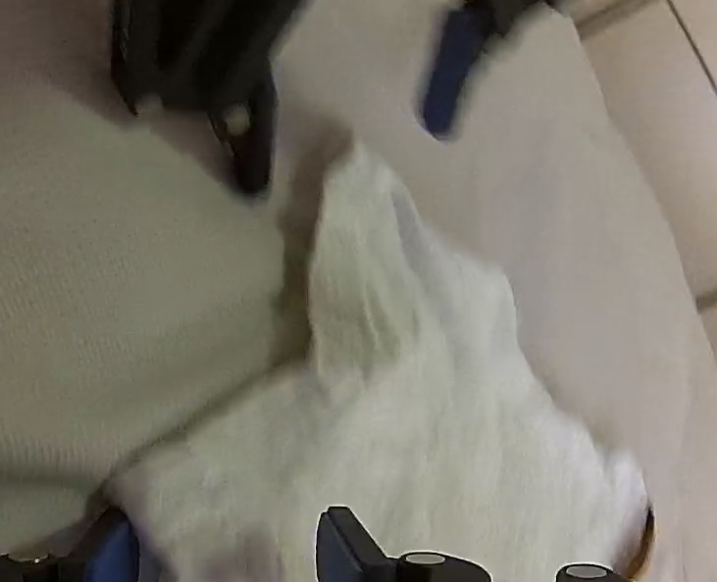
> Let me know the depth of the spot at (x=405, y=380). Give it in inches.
9.7
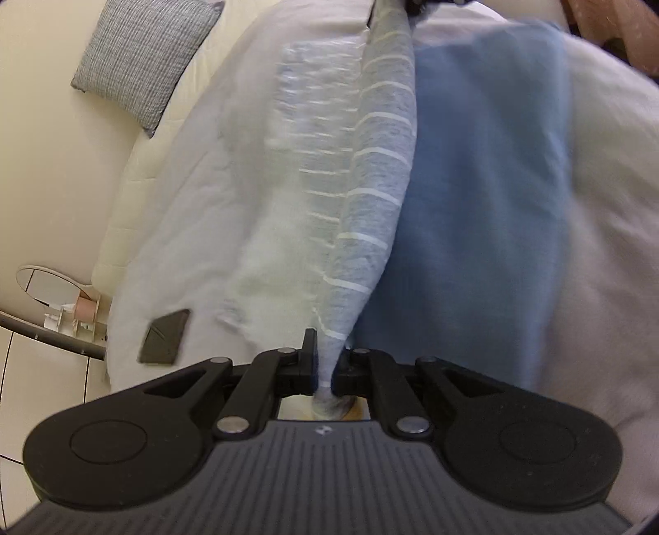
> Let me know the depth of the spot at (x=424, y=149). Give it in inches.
6.0
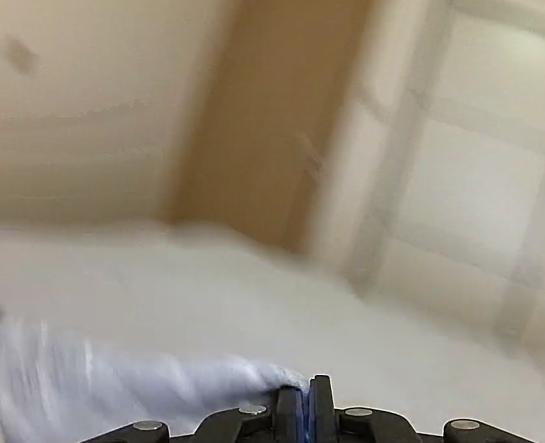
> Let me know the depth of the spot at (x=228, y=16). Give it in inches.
87.5
